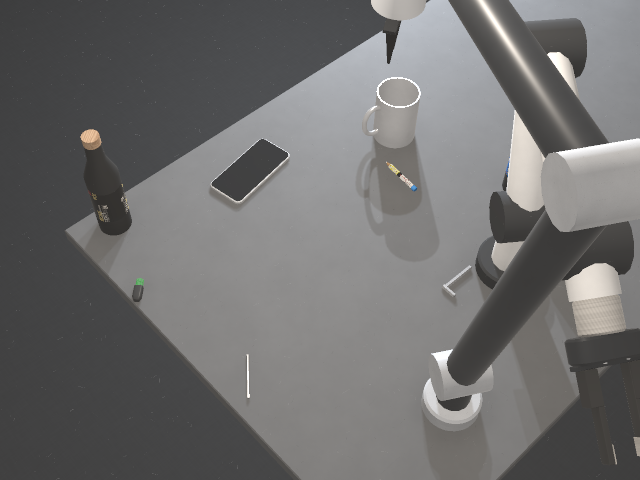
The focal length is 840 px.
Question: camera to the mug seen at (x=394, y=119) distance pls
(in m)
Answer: 1.62

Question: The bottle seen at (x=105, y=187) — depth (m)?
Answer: 1.44

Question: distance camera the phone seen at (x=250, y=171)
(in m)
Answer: 1.63

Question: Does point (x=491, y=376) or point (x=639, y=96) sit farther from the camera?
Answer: point (x=639, y=96)

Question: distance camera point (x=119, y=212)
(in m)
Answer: 1.50

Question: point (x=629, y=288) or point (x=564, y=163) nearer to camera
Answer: point (x=564, y=163)

